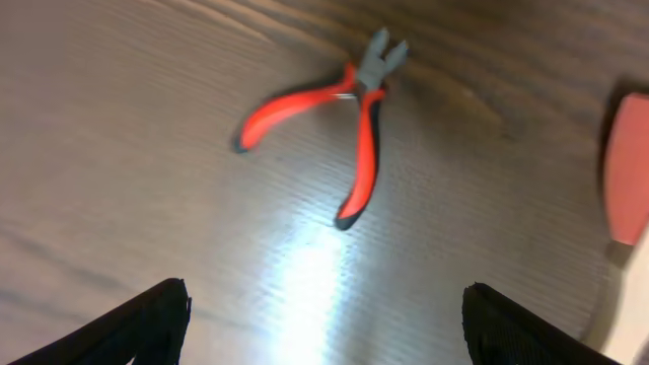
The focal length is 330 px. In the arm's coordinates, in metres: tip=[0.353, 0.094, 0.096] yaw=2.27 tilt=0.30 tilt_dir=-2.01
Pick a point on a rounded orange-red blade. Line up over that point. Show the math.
Rounded orange-red blade: at (627, 150)
Spot straight below the gripper: (346, 211)
Offset right in the image ~ 0.141 m
Offset up in the image ~ 0.038 m
Image right, in the arm's axes = (cos(yaw), sin(yaw)) = (cos(2.27), sin(2.27)) = (-0.644, 0.765)
Image up, in the arm's axes = (-sin(yaw), cos(yaw)) = (-0.765, -0.644)
Move = offset right * image right + offset up * image up = 0.141 * (-0.644, 0.765) + 0.038 * (-0.765, -0.644) = (-0.120, 0.083) m
Goal = tip + move = (0.353, 0.094) + (-0.120, 0.083) = (0.233, 0.177) m
Distance to move = sqrt((-0.120)**2 + 0.083**2) = 0.146 m
Lined up to begin with (within 0.02 m)? 0.146 >= 0.02, so no
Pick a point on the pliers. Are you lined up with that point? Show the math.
Pliers: at (361, 84)
Spot straight below the gripper: (346, 211)
Offset right in the image ~ 0.007 m
Offset up in the image ~ 0.070 m
Image right, in the arm's axes = (cos(yaw), sin(yaw)) = (cos(2.27), sin(2.27)) = (-0.644, 0.765)
Image up, in the arm's axes = (-sin(yaw), cos(yaw)) = (-0.765, -0.644)
Move = offset right * image right + offset up * image up = 0.007 * (-0.644, 0.765) + 0.070 * (-0.765, -0.644) = (-0.058, -0.040) m
Goal = tip + move = (0.353, 0.094) + (-0.058, -0.040) = (0.295, 0.054) m
Distance to move = sqrt((-0.058)**2 + (-0.040)**2) = 0.070 m
Lined up (within 0.02 m)? 0.070 >= 0.02, so no
